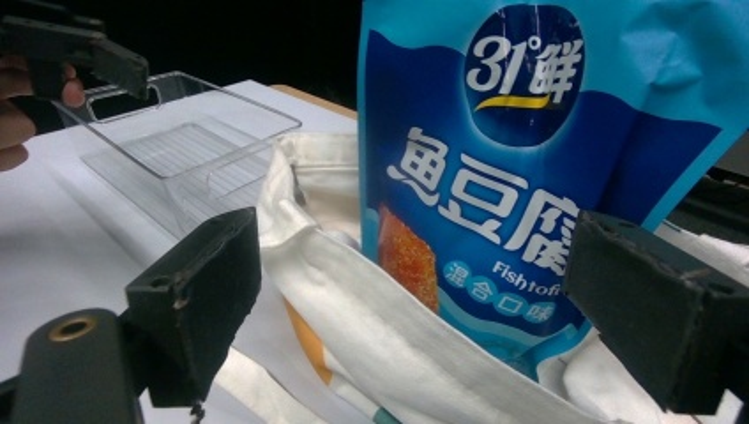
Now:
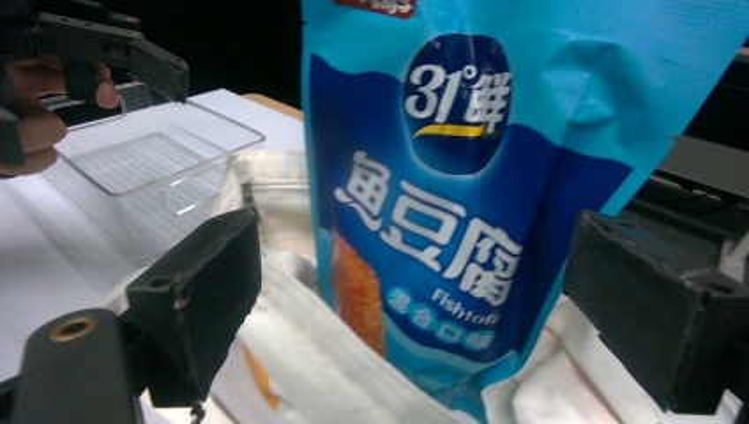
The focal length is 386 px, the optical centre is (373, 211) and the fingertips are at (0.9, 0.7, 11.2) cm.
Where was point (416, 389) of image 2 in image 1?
[488, 354]
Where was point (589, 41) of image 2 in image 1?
[675, 1]
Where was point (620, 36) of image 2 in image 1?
out of view
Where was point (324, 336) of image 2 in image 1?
[387, 307]
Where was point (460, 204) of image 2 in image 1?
[522, 176]
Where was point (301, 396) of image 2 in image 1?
[362, 366]
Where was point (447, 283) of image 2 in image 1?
[509, 255]
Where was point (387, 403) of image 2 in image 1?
[456, 370]
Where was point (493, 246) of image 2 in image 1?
[560, 216]
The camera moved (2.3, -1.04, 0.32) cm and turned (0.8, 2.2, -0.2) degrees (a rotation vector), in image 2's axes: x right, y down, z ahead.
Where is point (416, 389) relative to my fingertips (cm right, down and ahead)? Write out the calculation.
Match in image 1: (488, 354)
Lens distortion: small
With the camera's turn undone = (488, 354) rotated by (-0.8, -2.2, 0.2) degrees = (472, 359)
Parallax in x = 472 - 416 = 56 px
Pixels from centre = 472 - 373 = 99 px
Depth = (focal length * move right - pixels from centre * move ahead) / parallax = (386 * 2.3 - 99 * 0.32) / 56 = (887.8 - 31.68) / 56 = 856.12 / 56 = 15.3 cm
Right of the camera = (x - centre x) * depth / focal length = (416 - 373) * 15.3 / 386 = 1.7 cm
Down from the camera = (y - centre y) * depth / focal length = (389 - 211) * 15.3 / 386 = 7.1 cm
From the fingertips = (right, down, depth) - fingertips = (1.7, 7.1, 15.3) - (0.9, 0.7, 11.2) = (0.8, 6.4, 4.1) cm
Between the fingers? no
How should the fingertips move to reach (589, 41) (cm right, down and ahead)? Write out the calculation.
Match in image 1: (675, 1)
Lens distortion: small
With the camera's turn undone = (675, 1) rotated by (-0.8, -2.2, 0.2) degrees = (650, 15)
Parallax in x = 650 - 589 = 61 px
Pixels from centre = 650 - 373 = 277 px
Depth = (focal length * move right - pixels from centre * move ahead) / parallax = (386 * 2.3 - 277 * 0.32) / 61 = (887.8 - 88.64) / 61 = 799.16 / 61 = 13.1 cm
Right of the camera = (x - centre x) * depth / focal length = (589 - 373) * 13.1 / 386 = 7.3 cm
Down from the camera = (y - centre y) * depth / focal length = (41 - 211) * 13.1 / 386 = -5.8 cm
From the fingertips = (right, down, depth) - fingertips = (7.3, -5.8, 13.1) - (0.9, 0.7, 11.2) = (6.4, -6.5, 1.9) cm
Between the fingers? no
